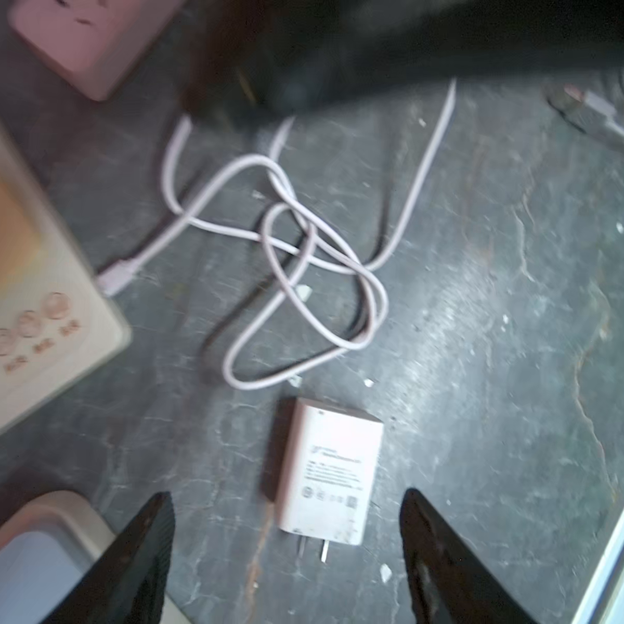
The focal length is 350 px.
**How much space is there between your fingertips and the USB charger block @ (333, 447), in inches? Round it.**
roughly 3 inches

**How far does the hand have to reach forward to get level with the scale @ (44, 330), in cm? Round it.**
roughly 9 centimeters

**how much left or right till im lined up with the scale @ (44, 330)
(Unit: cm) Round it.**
left: 12 centimeters

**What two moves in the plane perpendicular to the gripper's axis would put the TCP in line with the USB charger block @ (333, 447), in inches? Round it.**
right: 1 inch, down: 2 inches

